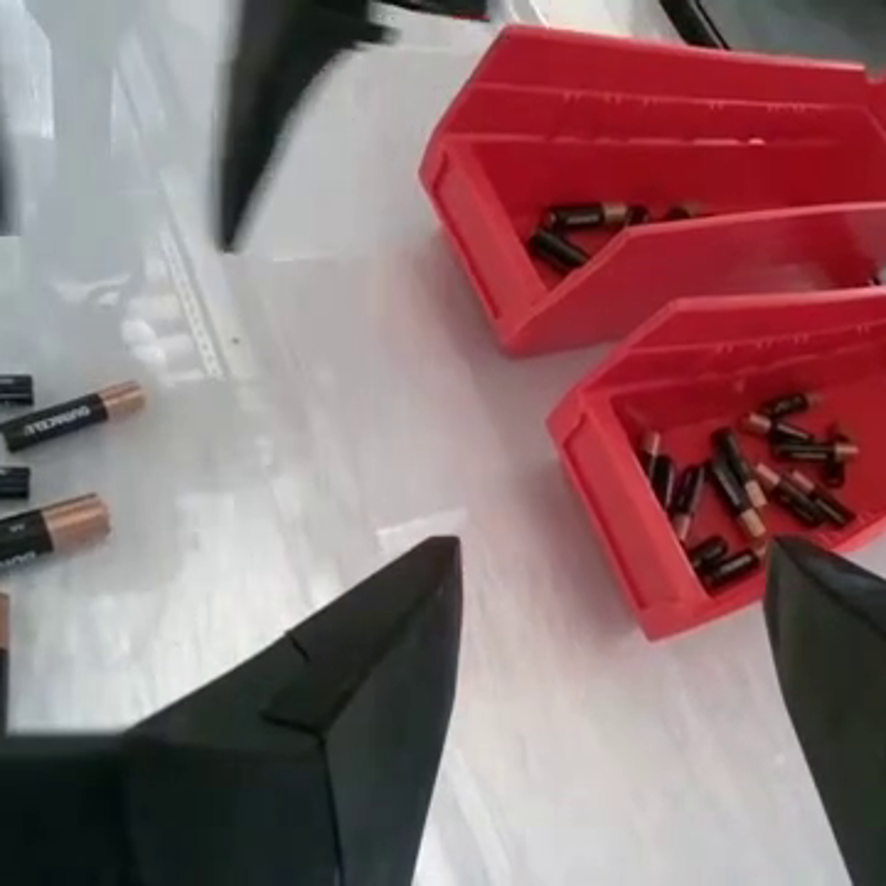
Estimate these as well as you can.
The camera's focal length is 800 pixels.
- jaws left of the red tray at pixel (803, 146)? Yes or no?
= Yes
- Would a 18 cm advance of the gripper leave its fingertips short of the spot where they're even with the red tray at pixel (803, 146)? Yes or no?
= Yes
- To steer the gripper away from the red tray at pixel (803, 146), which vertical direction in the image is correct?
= down
